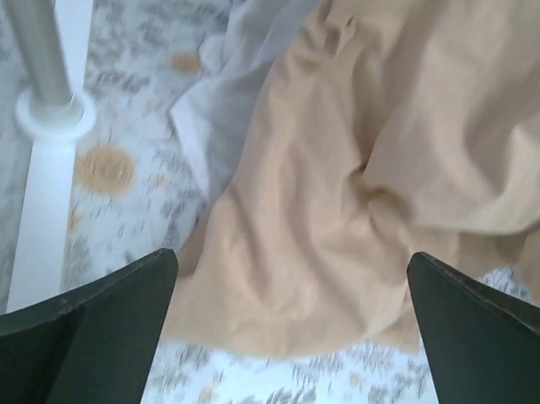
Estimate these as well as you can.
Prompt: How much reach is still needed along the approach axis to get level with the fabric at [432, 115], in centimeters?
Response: 13.5 centimeters

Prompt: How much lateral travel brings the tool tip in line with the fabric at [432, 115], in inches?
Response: Right: 3.8 inches

